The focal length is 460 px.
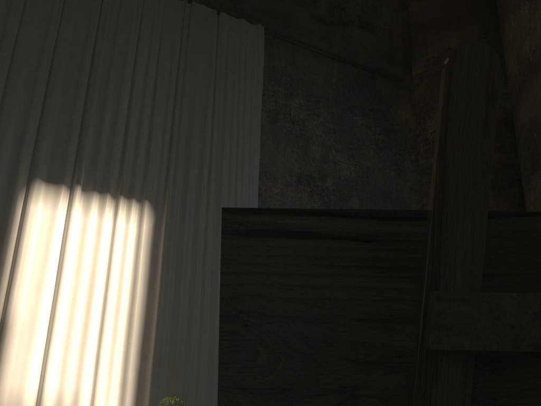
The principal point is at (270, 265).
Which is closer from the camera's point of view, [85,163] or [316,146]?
[85,163]

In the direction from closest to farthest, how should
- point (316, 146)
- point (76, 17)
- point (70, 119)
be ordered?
point (70, 119) → point (76, 17) → point (316, 146)

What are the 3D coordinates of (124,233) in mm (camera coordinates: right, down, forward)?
(-2248, -499, 7146)

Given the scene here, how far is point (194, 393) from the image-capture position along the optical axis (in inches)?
274

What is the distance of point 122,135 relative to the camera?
24.9 ft

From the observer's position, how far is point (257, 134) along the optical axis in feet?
28.4

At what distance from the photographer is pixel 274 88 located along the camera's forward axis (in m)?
9.31

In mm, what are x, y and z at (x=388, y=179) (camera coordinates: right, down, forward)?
(2523, -1852, 9965)

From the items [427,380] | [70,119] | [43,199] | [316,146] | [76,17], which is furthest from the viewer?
[316,146]

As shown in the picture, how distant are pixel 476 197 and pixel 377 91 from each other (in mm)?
11078

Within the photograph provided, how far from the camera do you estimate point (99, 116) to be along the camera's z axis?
24.5 feet

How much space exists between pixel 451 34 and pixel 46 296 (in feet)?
34.2

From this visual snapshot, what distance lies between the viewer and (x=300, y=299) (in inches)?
15.9

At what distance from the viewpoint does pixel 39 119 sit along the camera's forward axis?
7.10 meters

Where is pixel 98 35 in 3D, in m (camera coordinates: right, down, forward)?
(-2.89, -3.86, 7.77)

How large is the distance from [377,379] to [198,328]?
22.9 ft

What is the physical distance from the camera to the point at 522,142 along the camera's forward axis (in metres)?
8.45

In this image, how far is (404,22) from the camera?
38.0 ft

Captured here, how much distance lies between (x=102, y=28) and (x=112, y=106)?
1.45 m

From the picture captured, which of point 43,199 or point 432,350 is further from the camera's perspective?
point 43,199

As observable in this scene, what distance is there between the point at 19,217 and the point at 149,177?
1982mm

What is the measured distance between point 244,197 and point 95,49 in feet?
11.3

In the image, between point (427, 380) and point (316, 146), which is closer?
point (427, 380)
